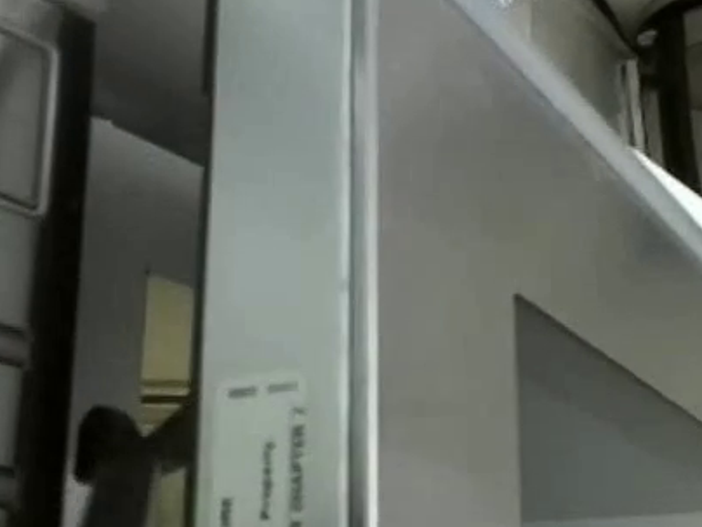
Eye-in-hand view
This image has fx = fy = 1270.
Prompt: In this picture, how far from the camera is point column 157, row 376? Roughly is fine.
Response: Around 10 inches.

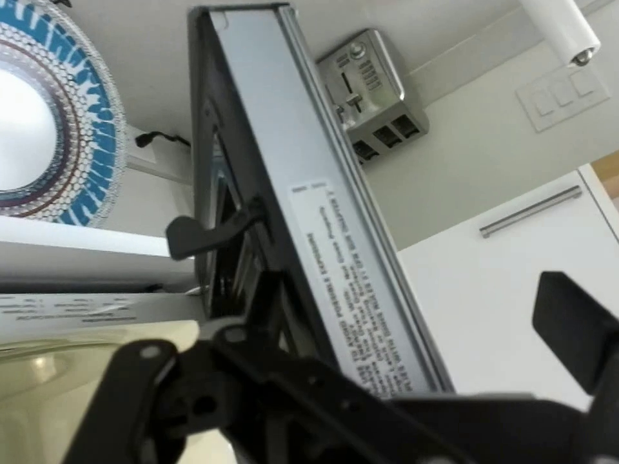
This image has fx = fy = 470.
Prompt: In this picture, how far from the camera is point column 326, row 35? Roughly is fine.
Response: Around 40 inches.

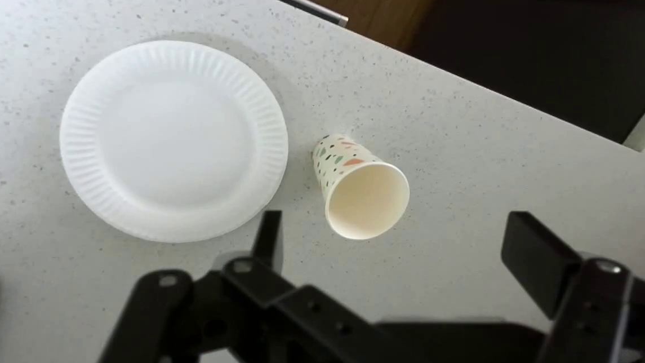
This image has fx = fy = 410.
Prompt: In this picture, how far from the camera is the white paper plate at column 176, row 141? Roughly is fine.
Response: Around 17 inches.

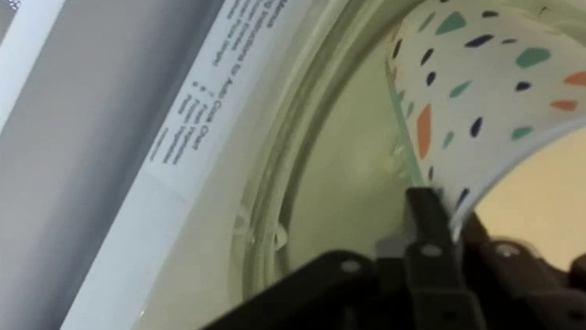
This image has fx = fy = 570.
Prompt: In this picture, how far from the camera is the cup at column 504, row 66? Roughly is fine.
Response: Around 7 inches.

